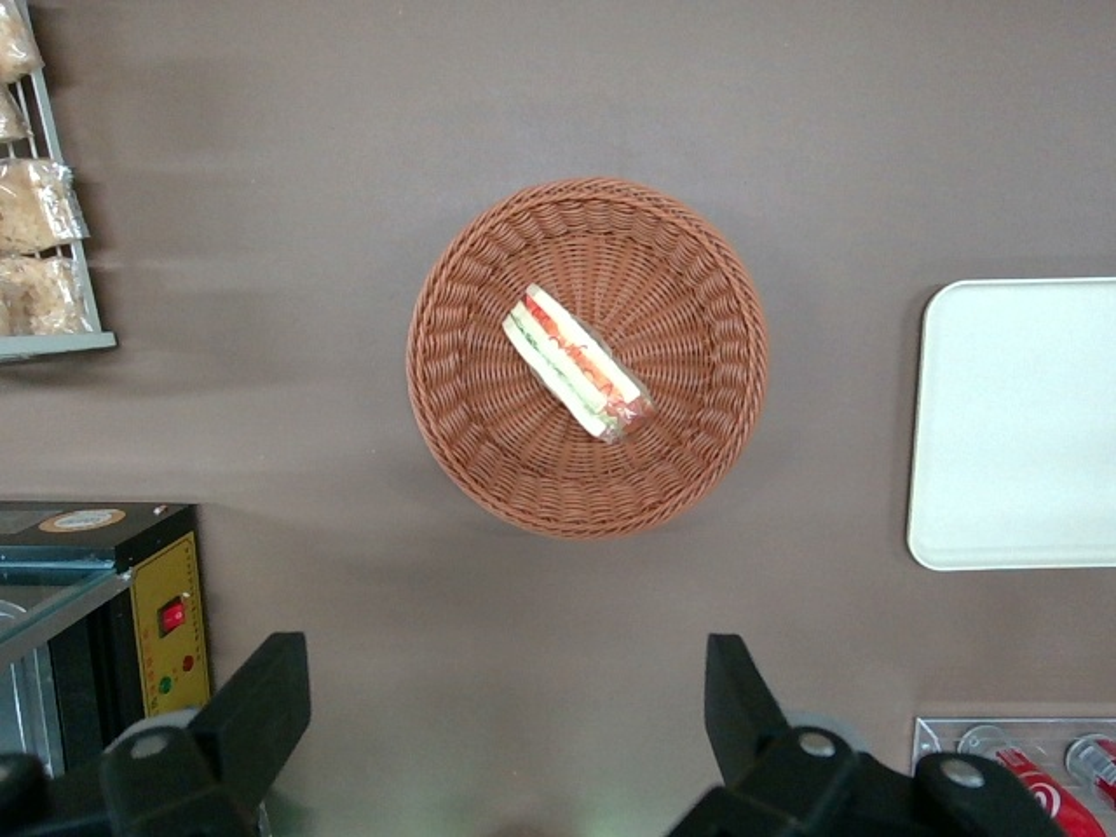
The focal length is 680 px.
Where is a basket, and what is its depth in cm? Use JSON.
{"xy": [473, 288], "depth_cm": 57.1}
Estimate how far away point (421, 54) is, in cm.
56.0
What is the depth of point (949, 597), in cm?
64.2
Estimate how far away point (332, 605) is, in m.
0.650
